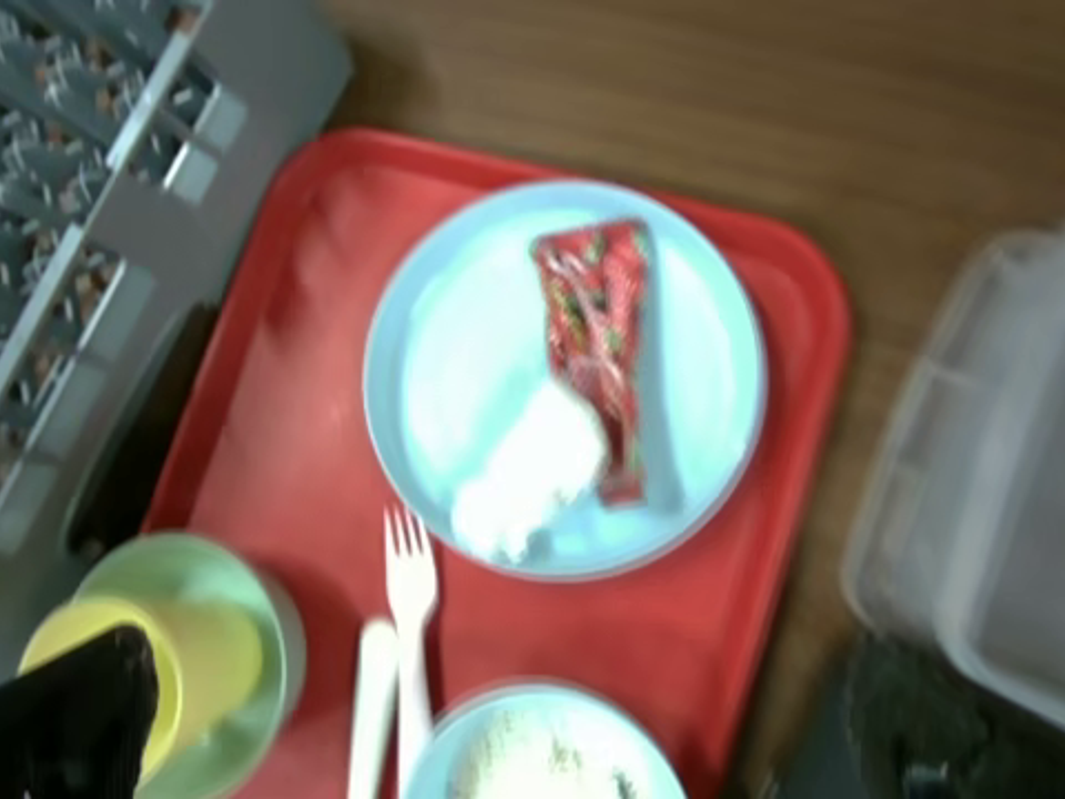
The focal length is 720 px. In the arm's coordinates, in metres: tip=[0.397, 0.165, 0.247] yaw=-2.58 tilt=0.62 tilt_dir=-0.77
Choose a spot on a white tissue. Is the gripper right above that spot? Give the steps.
White tissue: at (546, 458)
Spot straight below the gripper: (586, 564)
Offset right in the picture ~ -0.017 m
Offset up in the picture ~ 0.047 m
Picture right, in the arm's axes = (cos(yaw), sin(yaw)) = (cos(-2.58), sin(-2.58)) = (-0.846, -0.533)
Picture up, in the arm's axes = (-sin(yaw), cos(yaw)) = (0.533, -0.846)
Move = offset right * picture right + offset up * picture up = -0.017 * (-0.846, -0.533) + 0.047 * (0.533, -0.846) = (0.039, -0.031) m
New position = tip + move = (0.397, 0.165) + (0.039, -0.031) = (0.436, 0.134) m
Distance to move = sqrt(0.039**2 + (-0.031)**2) = 0.050 m
Lined up (within 0.02 m)? 0.050 >= 0.02, so no
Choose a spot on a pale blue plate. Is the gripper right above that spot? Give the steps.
Pale blue plate: at (453, 362)
Spot straight below the gripper: (586, 564)
Offset right in the picture ~ -0.066 m
Offset up in the picture ~ 0.097 m
Picture right, in the arm's axes = (cos(yaw), sin(yaw)) = (cos(-2.58), sin(-2.58)) = (-0.846, -0.533)
Picture up, in the arm's axes = (-sin(yaw), cos(yaw)) = (0.533, -0.846)
Move = offset right * picture right + offset up * picture up = -0.066 * (-0.846, -0.533) + 0.097 * (0.533, -0.846) = (0.108, -0.047) m
New position = tip + move = (0.397, 0.165) + (0.108, -0.047) = (0.505, 0.118) m
Distance to move = sqrt(0.108**2 + (-0.047)**2) = 0.118 m
Lined up (within 0.02 m)? 0.118 >= 0.02, so no
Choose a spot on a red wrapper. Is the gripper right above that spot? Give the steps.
Red wrapper: at (591, 258)
Spot straight below the gripper: (586, 564)
Offset right in the picture ~ 0.004 m
Offset up in the picture ~ 0.143 m
Picture right, in the arm's axes = (cos(yaw), sin(yaw)) = (cos(-2.58), sin(-2.58)) = (-0.846, -0.533)
Picture up, in the arm's axes = (-sin(yaw), cos(yaw)) = (0.533, -0.846)
Move = offset right * picture right + offset up * picture up = 0.004 * (-0.846, -0.533) + 0.143 * (0.533, -0.846) = (0.073, -0.123) m
New position = tip + move = (0.397, 0.165) + (0.073, -0.123) = (0.470, 0.042) m
Distance to move = sqrt(0.073**2 + (-0.123)**2) = 0.143 m
Lined up (within 0.02 m)? 0.143 >= 0.02, so no
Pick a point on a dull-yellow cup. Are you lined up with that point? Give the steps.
Dull-yellow cup: at (207, 651)
Spot straight below the gripper: (586, 564)
Offset right in the picture ~ -0.154 m
Offset up in the picture ~ -0.037 m
Picture right, in the arm's axes = (cos(yaw), sin(yaw)) = (cos(-2.58), sin(-2.58)) = (-0.846, -0.533)
Picture up, in the arm's axes = (-sin(yaw), cos(yaw)) = (0.533, -0.846)
Move = offset right * picture right + offset up * picture up = -0.154 * (-0.846, -0.533) + (-0.037) * (0.533, -0.846) = (0.111, 0.113) m
New position = tip + move = (0.397, 0.165) + (0.111, 0.113) = (0.508, 0.278) m
Distance to move = sqrt(0.111**2 + 0.113**2) = 0.158 m
Lined up (within 0.02 m)? 0.158 >= 0.02, so no
